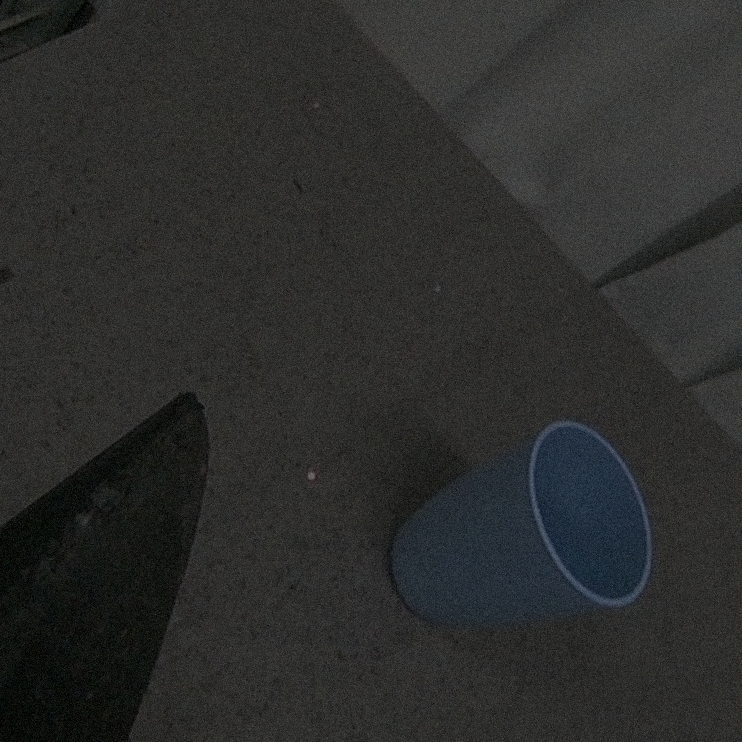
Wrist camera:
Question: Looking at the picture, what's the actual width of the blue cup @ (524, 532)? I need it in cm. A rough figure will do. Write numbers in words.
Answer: Seven centimetres

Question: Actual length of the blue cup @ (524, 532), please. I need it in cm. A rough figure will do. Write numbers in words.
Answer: Twelve centimetres

